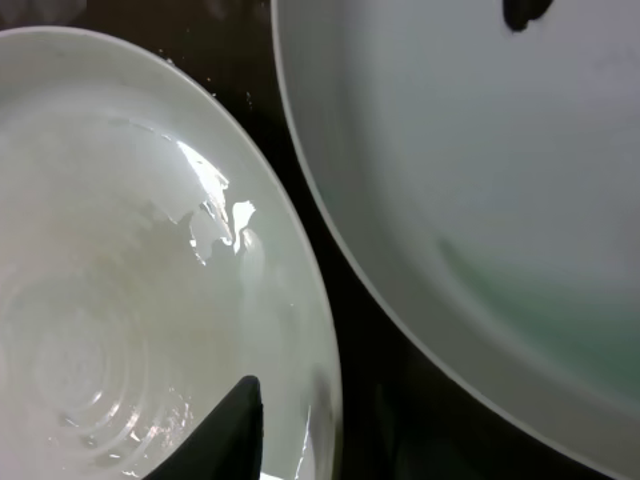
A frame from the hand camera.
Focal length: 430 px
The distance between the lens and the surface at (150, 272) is 12.1 cm.
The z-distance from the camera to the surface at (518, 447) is 9.7 cm.
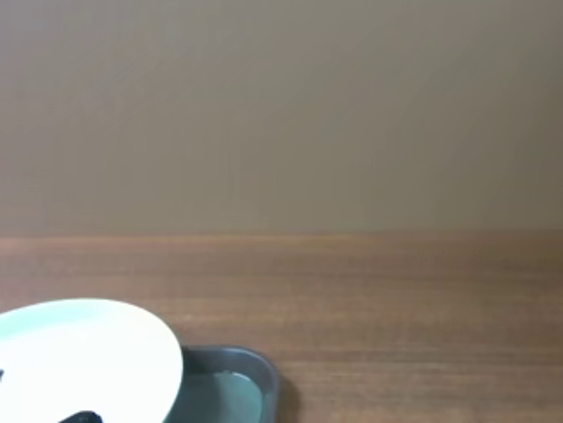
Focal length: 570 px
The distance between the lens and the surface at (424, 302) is 48.0 cm.
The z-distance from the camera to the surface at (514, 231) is 59.5 cm.
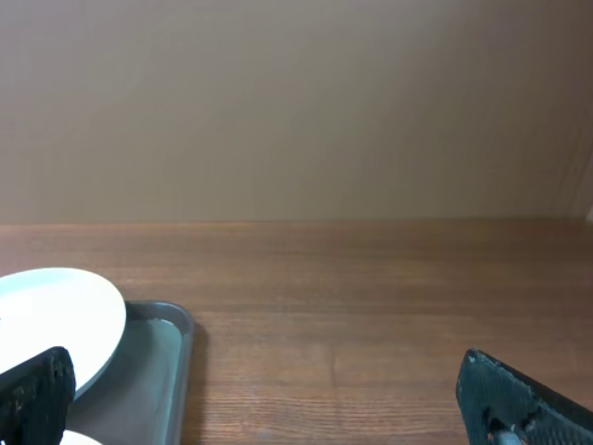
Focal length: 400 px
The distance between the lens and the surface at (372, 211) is 63.7 cm.
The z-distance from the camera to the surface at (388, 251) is 55.3 cm.
